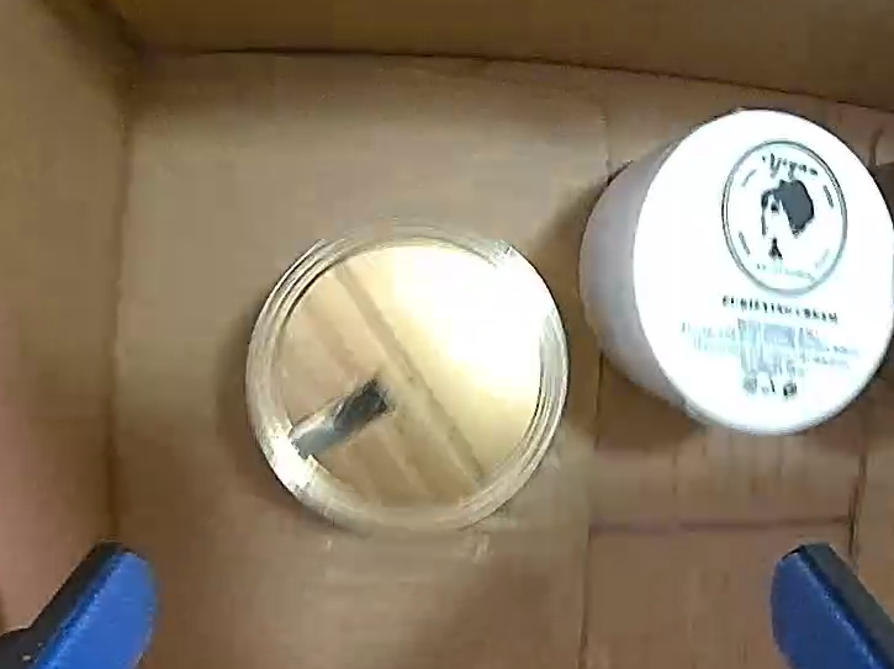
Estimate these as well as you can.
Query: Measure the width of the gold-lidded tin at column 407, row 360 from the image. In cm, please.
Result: 6.9 cm
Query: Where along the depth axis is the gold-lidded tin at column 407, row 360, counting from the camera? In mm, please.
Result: Roughly 159 mm from the viewpoint.
